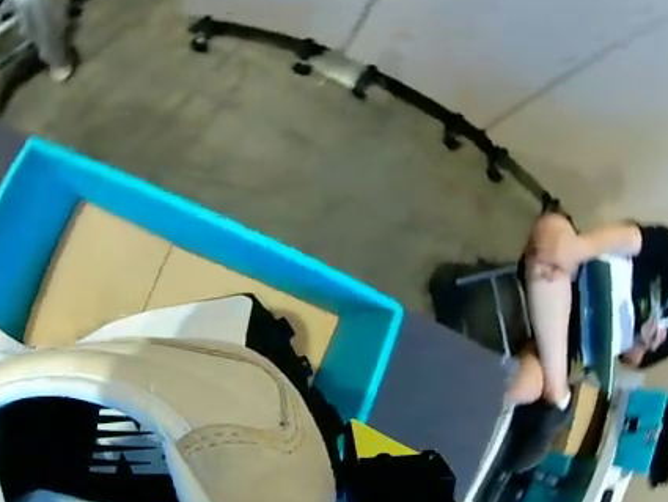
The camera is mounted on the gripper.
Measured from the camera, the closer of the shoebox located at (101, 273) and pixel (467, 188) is the shoebox located at (101, 273).
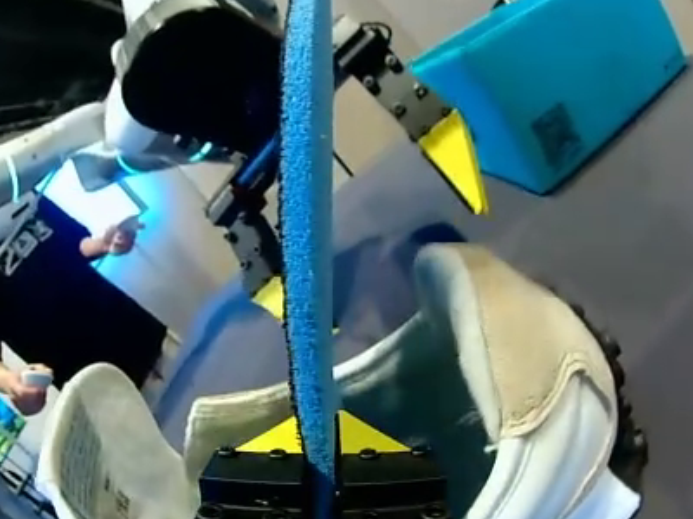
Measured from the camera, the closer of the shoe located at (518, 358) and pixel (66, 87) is the shoe located at (518, 358).
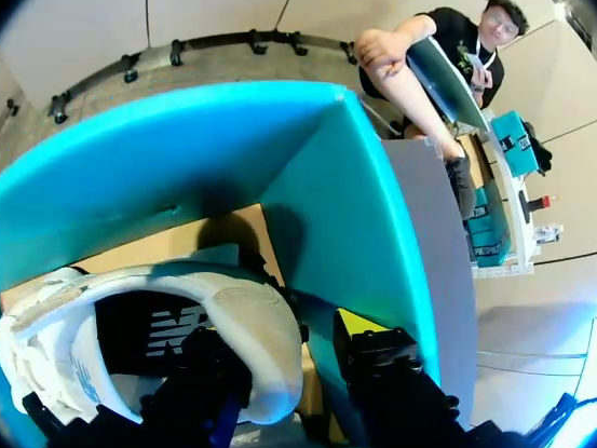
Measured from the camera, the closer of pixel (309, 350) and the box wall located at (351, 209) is the box wall located at (351, 209).
